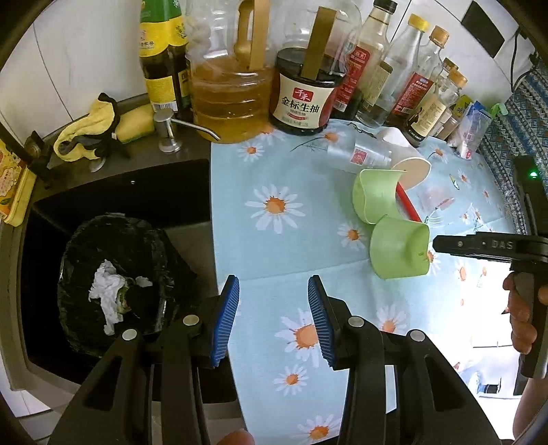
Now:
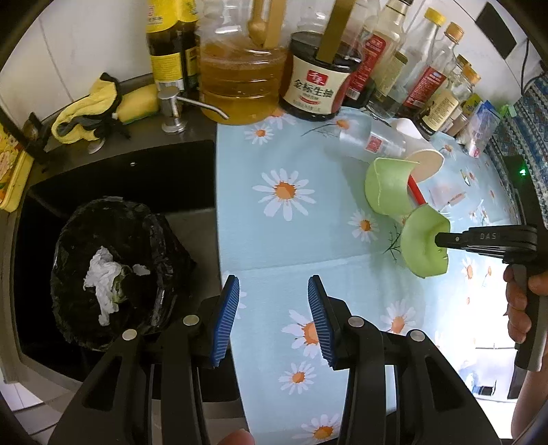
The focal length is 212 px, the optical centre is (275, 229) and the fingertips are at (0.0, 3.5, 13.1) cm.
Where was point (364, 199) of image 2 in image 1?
[352, 210]
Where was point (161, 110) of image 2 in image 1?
[157, 131]
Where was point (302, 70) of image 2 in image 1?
[289, 88]
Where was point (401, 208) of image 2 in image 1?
[389, 216]
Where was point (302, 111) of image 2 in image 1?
[291, 127]
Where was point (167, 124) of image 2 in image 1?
[164, 144]
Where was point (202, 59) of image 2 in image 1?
[193, 83]
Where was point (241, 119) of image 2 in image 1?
[234, 137]
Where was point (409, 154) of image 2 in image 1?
[395, 163]
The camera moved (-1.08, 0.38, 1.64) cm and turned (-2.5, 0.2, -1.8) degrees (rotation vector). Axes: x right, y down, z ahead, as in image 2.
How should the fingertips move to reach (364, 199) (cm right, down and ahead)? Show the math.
In image 1: (352, 210)
Lens distortion: too large to triangulate
Depth by eye: about 24.6 cm
Right of the camera: about 11.2 cm
Down from the camera: about -3.7 cm
From the fingertips = (right, down, depth) - fingertips = (11.2, -3.7, 24.6) - (0.0, 3.5, 13.1) = (11.2, -7.2, 11.5) cm
Between the fingers? no
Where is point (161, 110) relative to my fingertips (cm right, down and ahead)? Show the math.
In image 1: (157, 131)
Lens distortion: too large to triangulate
Depth by eye: about 20.6 cm
Right of the camera: about -14.2 cm
Down from the camera: about -14.8 cm
From the fingertips = (right, down, depth) - fingertips = (-14.2, -14.8, 20.6) - (0.0, 3.5, 13.1) = (-14.2, -18.3, 7.5) cm
Between the fingers? no
